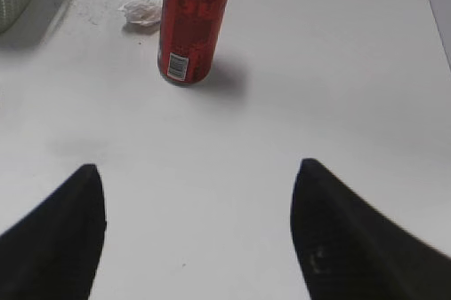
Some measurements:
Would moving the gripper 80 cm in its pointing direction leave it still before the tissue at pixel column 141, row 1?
no
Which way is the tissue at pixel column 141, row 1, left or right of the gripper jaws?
left
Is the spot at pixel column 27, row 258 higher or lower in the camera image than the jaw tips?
lower
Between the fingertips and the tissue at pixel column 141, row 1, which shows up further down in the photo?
the fingertips
